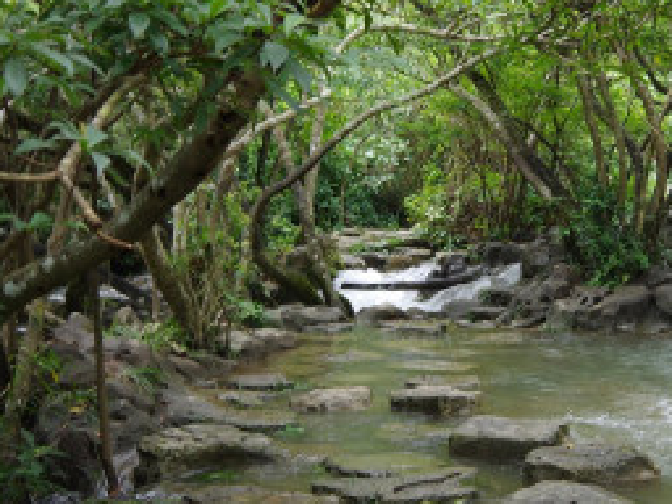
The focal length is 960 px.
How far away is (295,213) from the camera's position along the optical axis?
66.8 ft

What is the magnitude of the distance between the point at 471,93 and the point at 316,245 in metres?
3.32

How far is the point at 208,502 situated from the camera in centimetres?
480

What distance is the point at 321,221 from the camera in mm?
24489

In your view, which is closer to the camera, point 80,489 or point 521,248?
point 80,489

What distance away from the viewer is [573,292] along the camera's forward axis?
13.6 metres

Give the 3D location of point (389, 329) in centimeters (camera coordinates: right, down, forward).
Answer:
(73, 104, 1290)

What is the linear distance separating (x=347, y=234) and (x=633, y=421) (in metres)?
15.7

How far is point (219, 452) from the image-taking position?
238 inches

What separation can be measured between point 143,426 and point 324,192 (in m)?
18.2

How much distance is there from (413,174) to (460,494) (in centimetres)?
2021

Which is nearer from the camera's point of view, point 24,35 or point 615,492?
point 24,35

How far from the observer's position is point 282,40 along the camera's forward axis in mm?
2526

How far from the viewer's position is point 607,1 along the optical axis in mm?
7474

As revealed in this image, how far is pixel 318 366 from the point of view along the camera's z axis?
33.5 feet

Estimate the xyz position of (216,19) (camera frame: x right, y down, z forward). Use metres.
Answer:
(-0.29, -0.59, 2.63)

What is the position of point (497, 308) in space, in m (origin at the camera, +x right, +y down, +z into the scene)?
(2.45, 0.85, 14.35)

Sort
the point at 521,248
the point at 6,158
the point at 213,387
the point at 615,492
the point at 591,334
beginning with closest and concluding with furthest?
the point at 6,158 → the point at 615,492 → the point at 213,387 → the point at 591,334 → the point at 521,248

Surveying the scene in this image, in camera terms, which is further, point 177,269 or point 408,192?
point 408,192

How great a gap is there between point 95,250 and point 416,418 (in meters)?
4.33

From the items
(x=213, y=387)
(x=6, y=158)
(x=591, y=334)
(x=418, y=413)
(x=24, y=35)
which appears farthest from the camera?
(x=591, y=334)

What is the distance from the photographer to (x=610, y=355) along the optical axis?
10559 mm

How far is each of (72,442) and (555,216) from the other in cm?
1152
